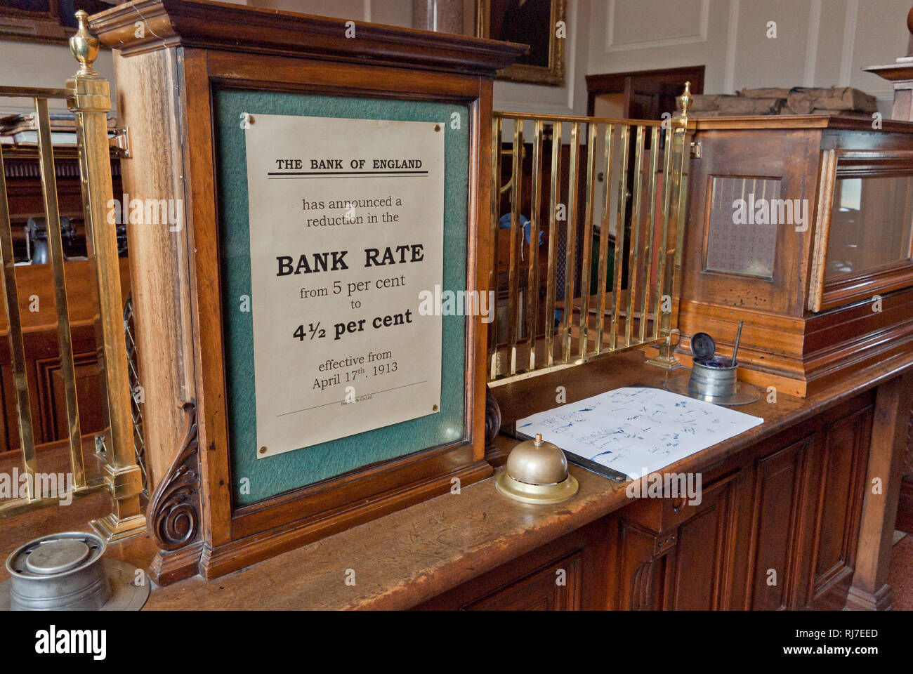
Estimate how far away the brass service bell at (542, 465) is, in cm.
119.7
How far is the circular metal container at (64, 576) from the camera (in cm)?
84.4
